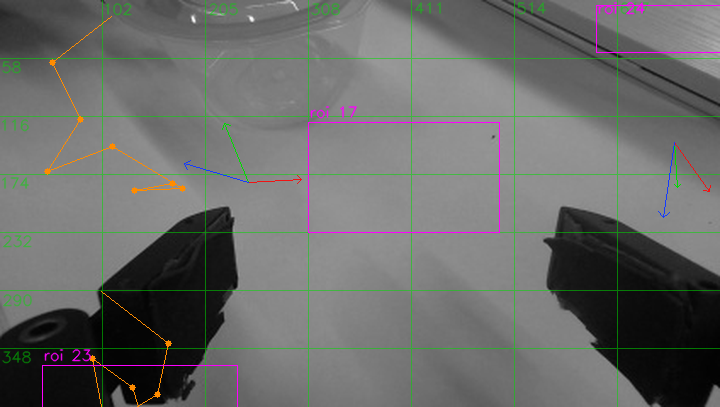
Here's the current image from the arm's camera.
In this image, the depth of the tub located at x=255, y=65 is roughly 19.8 cm.
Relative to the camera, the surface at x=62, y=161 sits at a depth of 17.1 cm.
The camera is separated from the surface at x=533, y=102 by 17.6 cm.
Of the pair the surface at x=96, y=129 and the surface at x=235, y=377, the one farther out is the surface at x=96, y=129.
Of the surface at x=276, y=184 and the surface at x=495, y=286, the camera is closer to the surface at x=495, y=286.
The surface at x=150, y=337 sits 6.0 cm from the camera.
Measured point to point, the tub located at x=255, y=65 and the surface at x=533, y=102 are 14.3 cm apart.
